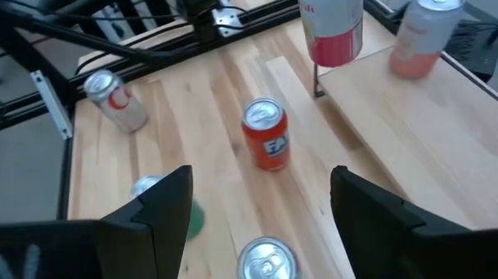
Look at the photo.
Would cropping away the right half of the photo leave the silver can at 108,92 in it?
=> yes
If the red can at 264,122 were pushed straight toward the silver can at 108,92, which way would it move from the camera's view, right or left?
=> left
